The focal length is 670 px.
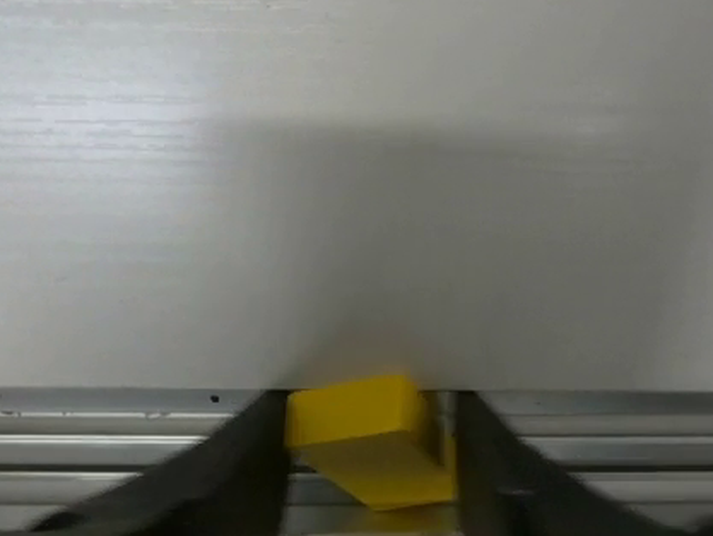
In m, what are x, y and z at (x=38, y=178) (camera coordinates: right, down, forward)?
(-0.050, -0.014, 0.110)

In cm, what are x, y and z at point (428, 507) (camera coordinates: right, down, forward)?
(1.7, 5.6, 15.4)

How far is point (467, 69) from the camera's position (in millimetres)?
98

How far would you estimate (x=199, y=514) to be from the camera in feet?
0.26

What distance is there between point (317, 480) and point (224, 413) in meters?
0.03

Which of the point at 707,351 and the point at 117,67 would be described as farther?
the point at 707,351

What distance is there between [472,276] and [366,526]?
73 millimetres

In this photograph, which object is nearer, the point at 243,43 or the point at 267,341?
the point at 243,43

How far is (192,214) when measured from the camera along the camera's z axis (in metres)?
0.11

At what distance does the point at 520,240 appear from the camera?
0.374ft

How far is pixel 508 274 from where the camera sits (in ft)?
0.39

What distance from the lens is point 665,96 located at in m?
0.10

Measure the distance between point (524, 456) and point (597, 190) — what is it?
4.4 centimetres

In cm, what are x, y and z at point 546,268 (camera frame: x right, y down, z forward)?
(3.3, 0.0, 11.7)

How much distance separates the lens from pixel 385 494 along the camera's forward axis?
0.15 meters

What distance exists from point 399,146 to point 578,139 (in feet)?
0.09

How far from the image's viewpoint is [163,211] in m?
0.11

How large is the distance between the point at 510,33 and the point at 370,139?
0.03 meters

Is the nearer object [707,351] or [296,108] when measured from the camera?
[296,108]

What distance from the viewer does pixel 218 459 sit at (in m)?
0.10

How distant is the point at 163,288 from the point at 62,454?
0.05m
